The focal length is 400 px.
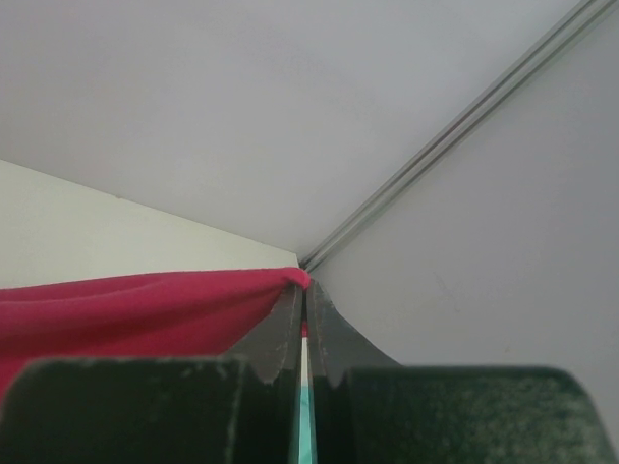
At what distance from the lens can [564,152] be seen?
570 mm

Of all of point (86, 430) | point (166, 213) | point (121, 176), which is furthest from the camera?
point (166, 213)

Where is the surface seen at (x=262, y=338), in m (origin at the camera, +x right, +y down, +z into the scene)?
(-0.011, 0.024, 0.088)

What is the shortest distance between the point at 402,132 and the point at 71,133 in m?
0.547

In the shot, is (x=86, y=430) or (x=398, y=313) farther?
(x=398, y=313)

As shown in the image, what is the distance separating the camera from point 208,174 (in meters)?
0.714

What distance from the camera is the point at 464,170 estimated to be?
702 mm

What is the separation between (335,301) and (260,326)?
77.6cm

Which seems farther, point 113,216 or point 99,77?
point 113,216

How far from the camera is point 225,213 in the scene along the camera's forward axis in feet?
2.614

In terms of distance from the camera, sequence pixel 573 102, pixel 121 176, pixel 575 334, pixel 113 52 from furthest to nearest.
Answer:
pixel 121 176, pixel 573 102, pixel 113 52, pixel 575 334

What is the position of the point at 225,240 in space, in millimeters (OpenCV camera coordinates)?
(-173, 18, 819)

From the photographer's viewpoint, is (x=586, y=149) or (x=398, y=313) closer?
(x=586, y=149)

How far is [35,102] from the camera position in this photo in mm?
559

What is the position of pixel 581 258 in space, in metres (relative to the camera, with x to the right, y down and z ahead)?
(0.349, 0.035, 0.505)

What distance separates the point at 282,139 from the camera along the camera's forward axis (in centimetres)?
68.5

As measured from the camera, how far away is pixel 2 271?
524mm

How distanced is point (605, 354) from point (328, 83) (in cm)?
51.4

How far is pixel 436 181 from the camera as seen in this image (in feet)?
2.441

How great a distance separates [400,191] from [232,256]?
1.197 ft

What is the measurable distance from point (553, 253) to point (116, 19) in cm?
64.7

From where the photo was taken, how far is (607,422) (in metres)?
0.430

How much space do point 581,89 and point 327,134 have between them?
0.387 m
